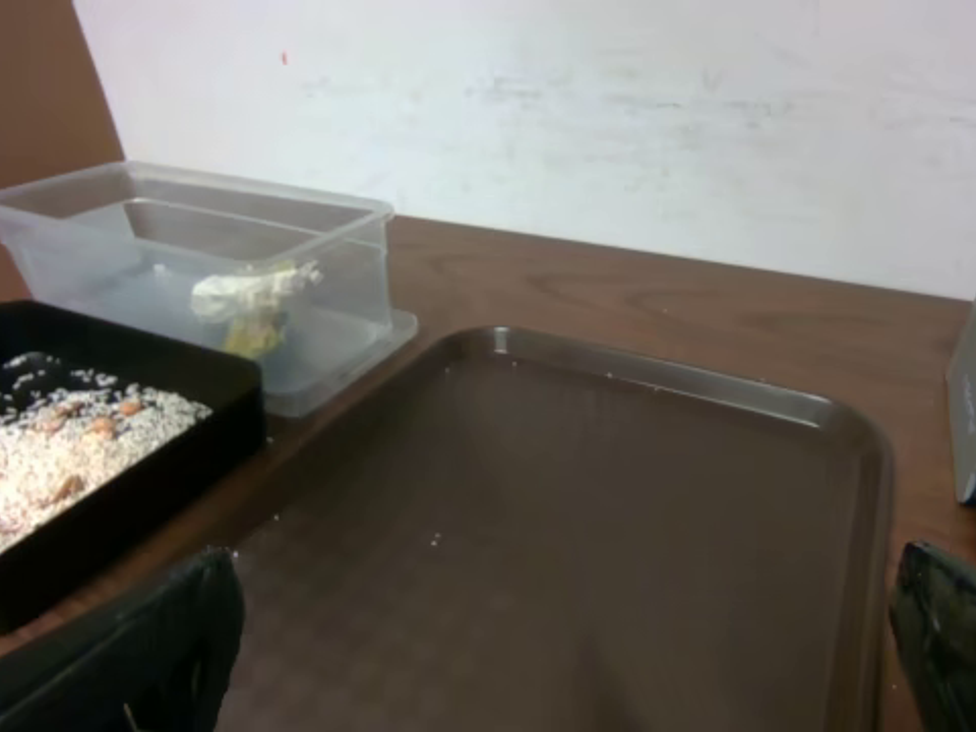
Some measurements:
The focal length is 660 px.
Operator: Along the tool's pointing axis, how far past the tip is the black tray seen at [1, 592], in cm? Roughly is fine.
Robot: 14 centimetres.
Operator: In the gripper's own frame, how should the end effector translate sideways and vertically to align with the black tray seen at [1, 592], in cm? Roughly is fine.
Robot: Left 23 centimetres; down 13 centimetres.
